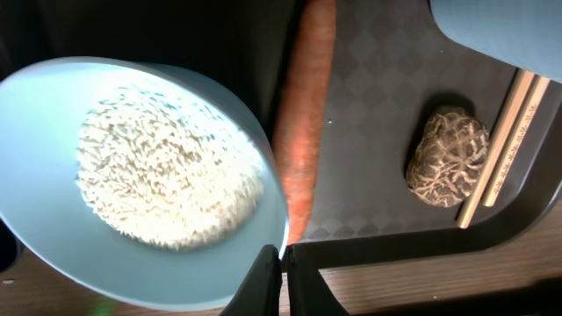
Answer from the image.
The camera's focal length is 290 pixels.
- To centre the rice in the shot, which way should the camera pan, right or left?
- left
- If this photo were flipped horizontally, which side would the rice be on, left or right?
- right
